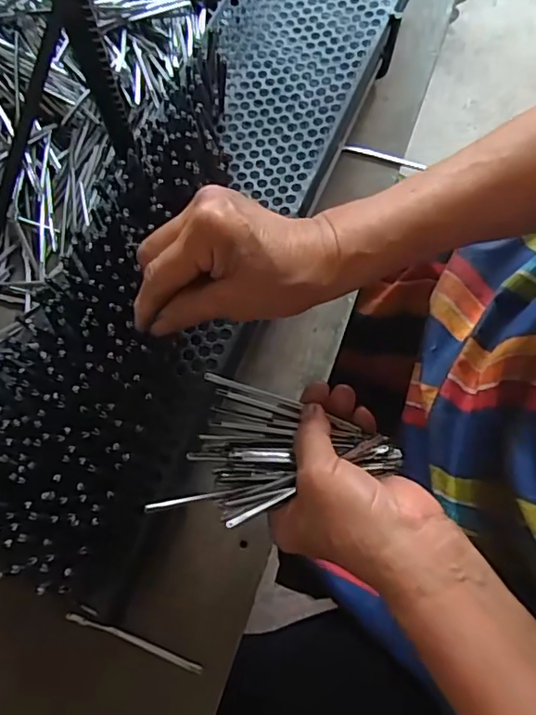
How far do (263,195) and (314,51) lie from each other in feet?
0.49

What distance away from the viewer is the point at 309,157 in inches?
17.63

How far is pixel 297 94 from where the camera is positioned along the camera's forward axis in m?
0.47

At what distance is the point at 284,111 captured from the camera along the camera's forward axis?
1.517ft

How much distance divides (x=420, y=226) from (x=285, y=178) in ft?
0.53

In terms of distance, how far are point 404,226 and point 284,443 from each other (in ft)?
0.49

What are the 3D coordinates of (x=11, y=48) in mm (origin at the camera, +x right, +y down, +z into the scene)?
(-243, -293, 519)

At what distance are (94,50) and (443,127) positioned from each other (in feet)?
3.12

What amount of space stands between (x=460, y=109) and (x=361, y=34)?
0.77 m

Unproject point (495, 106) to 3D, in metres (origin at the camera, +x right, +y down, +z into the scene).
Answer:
(0.457, -0.506, 1.135)

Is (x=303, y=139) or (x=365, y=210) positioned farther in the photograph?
(x=303, y=139)

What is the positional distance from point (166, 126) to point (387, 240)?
19.2 centimetres

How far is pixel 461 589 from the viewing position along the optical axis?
0.29 metres

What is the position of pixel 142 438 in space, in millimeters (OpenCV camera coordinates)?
(-77, 49, 348)

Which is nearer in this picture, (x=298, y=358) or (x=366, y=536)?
(x=366, y=536)

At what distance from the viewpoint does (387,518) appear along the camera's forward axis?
0.990 feet

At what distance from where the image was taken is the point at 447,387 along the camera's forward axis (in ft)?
1.47

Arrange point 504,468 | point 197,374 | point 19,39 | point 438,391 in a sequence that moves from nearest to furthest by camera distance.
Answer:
point 504,468, point 197,374, point 438,391, point 19,39

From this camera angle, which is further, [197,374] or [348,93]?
[348,93]

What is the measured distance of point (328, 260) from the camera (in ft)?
1.02

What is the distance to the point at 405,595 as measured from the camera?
0.950 feet

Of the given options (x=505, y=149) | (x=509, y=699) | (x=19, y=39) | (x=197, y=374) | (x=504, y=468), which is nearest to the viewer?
(x=509, y=699)

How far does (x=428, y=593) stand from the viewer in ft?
0.94
